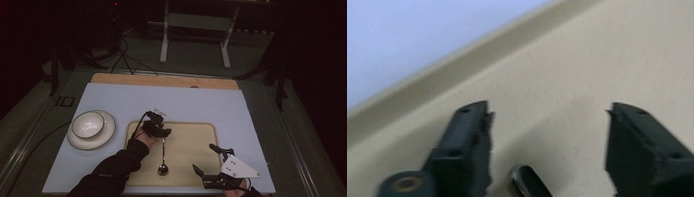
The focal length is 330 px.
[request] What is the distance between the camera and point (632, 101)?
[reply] 14.8 centimetres
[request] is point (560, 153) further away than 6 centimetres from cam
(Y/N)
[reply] Y
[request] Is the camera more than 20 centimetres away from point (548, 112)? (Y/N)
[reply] N
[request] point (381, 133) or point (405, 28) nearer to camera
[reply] point (381, 133)
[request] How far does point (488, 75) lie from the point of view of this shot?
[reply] 13.9 centimetres
